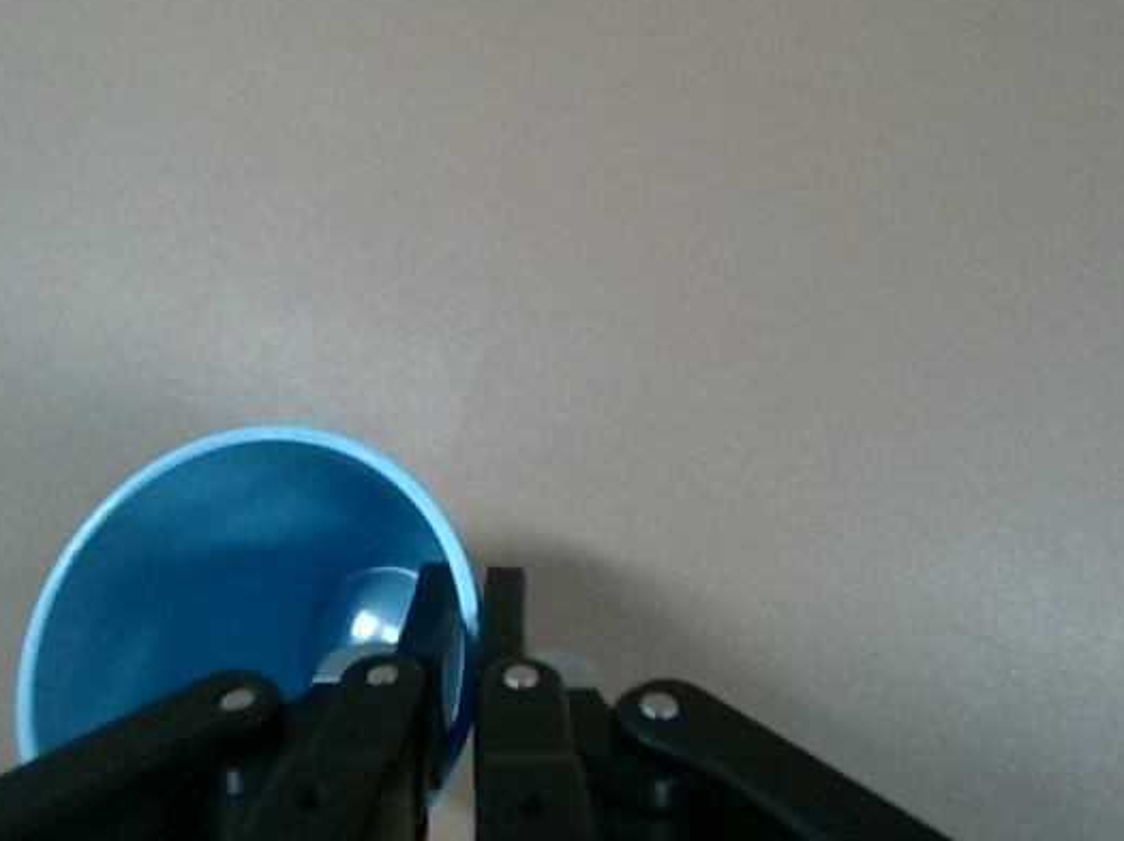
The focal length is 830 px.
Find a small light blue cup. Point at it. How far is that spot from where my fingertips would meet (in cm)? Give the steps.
Where the fingertips would meet: pixel (472, 650), depth ≈ 16.4 cm
Small light blue cup: pixel (264, 551), depth ≈ 18.2 cm
Ahead = object depth - fingertip depth = 18.2 - 16.4 = 1.8 cm
Right of the fingertips ≈ -4.7 cm
Down from the fingertips ≈ -1.5 cm
Distance = √(ahead² + right² + down²) = √(1.8² + (-4.7)² + (-1.5)²) = 5.3 cm
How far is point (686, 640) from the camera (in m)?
0.24
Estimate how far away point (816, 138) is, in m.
0.27
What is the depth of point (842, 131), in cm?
27.2
